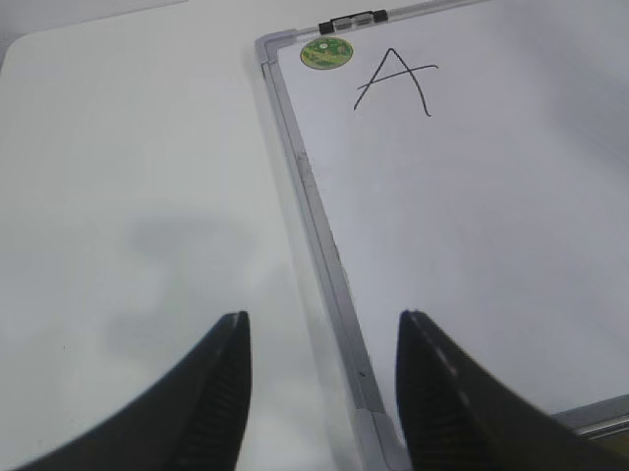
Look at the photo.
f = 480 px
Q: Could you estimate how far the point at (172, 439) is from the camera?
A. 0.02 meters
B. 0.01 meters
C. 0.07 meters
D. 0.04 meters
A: C
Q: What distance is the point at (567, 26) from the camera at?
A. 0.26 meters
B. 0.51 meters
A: B
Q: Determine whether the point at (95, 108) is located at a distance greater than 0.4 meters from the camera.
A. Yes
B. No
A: A
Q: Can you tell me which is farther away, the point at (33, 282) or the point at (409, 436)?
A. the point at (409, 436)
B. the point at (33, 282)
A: B
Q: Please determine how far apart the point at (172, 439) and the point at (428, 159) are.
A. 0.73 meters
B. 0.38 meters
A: B
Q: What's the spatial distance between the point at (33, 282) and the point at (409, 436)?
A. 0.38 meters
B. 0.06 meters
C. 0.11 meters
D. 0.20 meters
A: A
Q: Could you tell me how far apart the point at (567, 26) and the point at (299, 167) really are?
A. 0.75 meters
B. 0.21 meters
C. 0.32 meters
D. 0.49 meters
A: C
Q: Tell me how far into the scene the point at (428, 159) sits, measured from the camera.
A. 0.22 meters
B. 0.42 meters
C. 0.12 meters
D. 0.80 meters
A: B
